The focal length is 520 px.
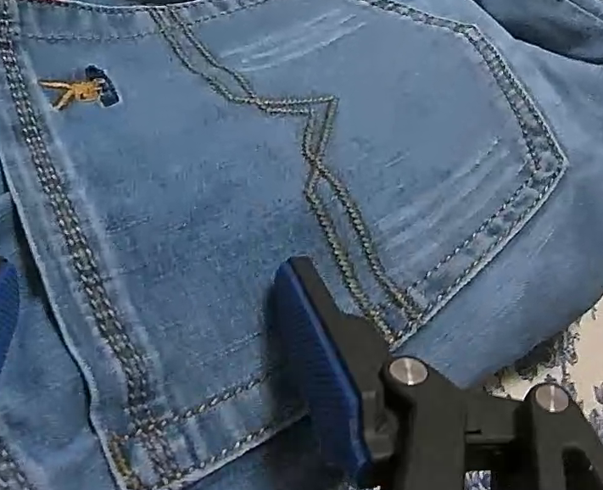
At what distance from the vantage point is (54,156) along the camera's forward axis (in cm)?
12.0

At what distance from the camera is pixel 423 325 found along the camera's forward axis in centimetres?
12.3

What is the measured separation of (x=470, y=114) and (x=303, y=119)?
0.184 ft

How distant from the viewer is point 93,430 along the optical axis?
3.66 inches

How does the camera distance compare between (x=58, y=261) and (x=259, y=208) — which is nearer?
(x=58, y=261)

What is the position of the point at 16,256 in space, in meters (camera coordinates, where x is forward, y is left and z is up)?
(0.106, 0.064, -0.005)

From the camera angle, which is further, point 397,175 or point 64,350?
point 397,175

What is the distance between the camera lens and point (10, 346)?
93 mm

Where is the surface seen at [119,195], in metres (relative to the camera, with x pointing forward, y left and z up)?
(0.120, 0.044, 0.012)

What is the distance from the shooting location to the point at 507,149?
15.1cm

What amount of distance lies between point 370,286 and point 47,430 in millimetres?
79

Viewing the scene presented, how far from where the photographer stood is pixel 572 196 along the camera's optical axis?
0.461ft

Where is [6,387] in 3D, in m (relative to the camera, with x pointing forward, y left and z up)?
(0.087, 0.054, -0.030)

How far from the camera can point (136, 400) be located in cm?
9.8

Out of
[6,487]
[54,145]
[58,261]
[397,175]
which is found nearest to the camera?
[6,487]

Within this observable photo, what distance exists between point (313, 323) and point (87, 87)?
98 mm

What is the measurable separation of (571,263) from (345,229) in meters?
0.070

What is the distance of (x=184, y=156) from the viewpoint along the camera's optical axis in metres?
0.135

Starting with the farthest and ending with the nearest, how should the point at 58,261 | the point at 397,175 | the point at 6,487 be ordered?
the point at 397,175
the point at 58,261
the point at 6,487

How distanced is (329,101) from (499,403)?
106 mm

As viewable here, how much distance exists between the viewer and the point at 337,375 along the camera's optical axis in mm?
87

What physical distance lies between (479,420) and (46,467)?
0.253 feet

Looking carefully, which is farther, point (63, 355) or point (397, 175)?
point (397, 175)
